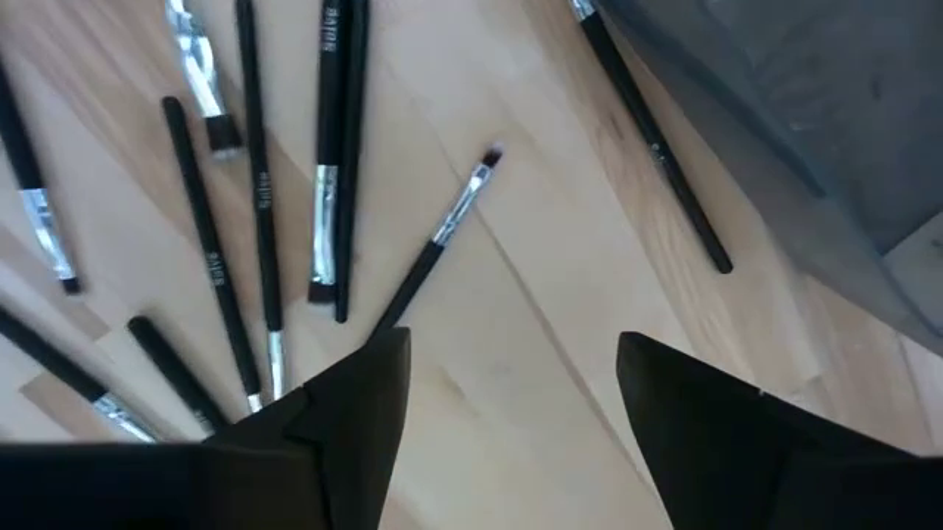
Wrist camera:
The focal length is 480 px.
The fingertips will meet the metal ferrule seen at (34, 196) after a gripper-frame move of 14.9 cm to the left, 2.4 cm up and 5.2 cm forward.
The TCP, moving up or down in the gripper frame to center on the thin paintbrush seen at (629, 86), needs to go 5.6 cm up.
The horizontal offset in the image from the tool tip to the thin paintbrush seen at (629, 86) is 4.0 cm to the right.
